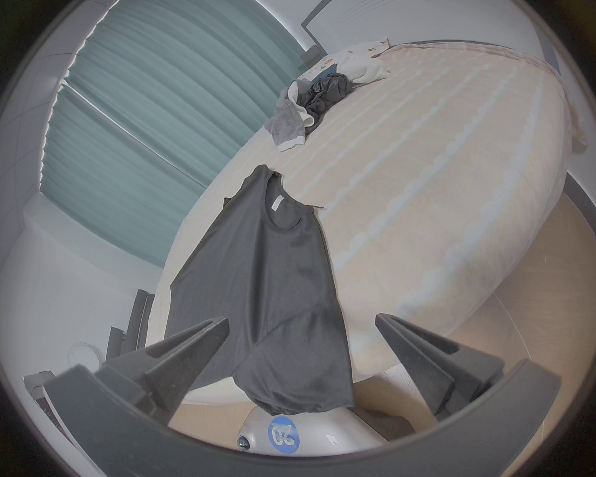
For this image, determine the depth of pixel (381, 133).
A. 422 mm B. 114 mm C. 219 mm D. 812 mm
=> C.
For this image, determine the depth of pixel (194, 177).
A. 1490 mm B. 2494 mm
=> A.
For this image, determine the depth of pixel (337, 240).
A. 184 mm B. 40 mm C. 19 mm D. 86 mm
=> A.
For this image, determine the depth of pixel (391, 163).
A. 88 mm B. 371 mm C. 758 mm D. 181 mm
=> D.
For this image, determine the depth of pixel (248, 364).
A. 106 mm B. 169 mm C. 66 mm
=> B.
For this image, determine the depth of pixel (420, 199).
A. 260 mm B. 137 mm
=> B.
